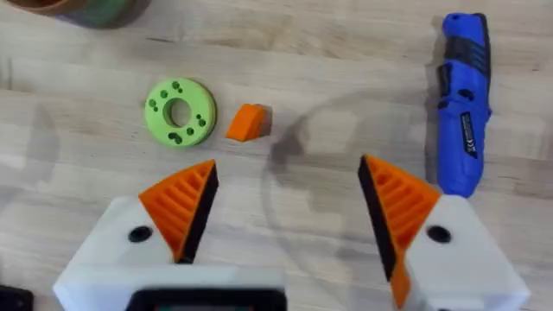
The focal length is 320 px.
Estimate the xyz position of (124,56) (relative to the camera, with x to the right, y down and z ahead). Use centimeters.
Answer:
(-20.8, -12.6, 42.3)

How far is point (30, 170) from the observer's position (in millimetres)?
450

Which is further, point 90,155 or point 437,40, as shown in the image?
point 90,155

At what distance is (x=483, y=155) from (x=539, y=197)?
105 mm

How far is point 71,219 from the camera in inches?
17.69

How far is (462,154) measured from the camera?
0.344 meters

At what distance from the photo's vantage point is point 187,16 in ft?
1.344

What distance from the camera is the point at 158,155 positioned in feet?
1.401

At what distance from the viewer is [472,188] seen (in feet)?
1.151

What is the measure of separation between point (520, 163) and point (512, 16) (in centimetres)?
17.3

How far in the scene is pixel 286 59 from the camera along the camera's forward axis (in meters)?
0.399

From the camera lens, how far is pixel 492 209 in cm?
38.4

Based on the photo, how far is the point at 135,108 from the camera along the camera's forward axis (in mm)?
426

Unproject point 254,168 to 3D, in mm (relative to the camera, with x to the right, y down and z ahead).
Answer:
(-34, 23, 413)

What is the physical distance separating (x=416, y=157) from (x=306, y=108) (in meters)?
0.149

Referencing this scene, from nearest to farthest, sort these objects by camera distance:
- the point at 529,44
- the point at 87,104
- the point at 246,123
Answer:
the point at 246,123 → the point at 529,44 → the point at 87,104

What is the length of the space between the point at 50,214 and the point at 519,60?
647 millimetres

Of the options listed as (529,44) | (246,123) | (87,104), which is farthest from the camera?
(87,104)

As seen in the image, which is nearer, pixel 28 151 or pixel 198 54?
pixel 198 54

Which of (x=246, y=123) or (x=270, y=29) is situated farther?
(x=270, y=29)

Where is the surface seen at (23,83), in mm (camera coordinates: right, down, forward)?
(-360, -94, 442)

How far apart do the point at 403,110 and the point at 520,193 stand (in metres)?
0.171
